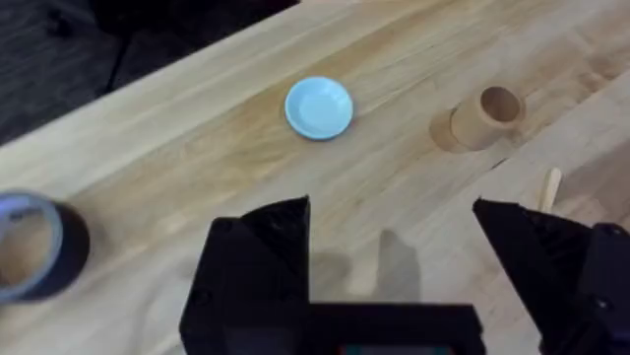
Estimate depth: the light blue disc at pixel column 319, row 106. Report lengths in m.
Answer: ~0.429 meters
Estimate how far the tape roll at pixel column 29, row 245 lies from the light blue disc at pixel column 319, row 106 in the physical scene. Report lengths in m.
Answer: ~0.336 meters
I'm trying to tell which is farther from the camera, point column 178, row 224 or point column 61, row 233.
Answer: point column 178, row 224
How far off is the tape roll at pixel column 29, row 245 from whoever took this picture in m?
Answer: ~0.357 meters
Camera distance of point column 310, row 81 in m?
Answer: ~0.429 meters
